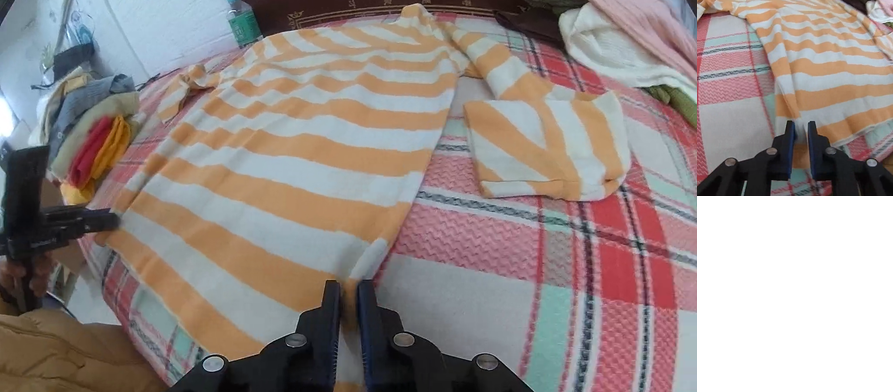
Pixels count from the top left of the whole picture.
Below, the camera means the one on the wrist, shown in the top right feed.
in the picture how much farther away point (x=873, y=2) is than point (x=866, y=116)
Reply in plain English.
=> Depth difference is 0.214 meters.
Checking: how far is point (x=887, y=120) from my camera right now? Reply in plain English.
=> About 0.188 meters from the camera.
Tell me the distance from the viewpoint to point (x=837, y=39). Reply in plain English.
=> Depth: 0.262 meters.
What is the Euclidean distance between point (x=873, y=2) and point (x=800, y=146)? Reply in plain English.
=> They're about 0.615 meters apart.
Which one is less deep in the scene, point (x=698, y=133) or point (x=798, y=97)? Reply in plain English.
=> Point (x=698, y=133) sits closer.
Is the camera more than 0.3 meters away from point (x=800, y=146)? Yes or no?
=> no
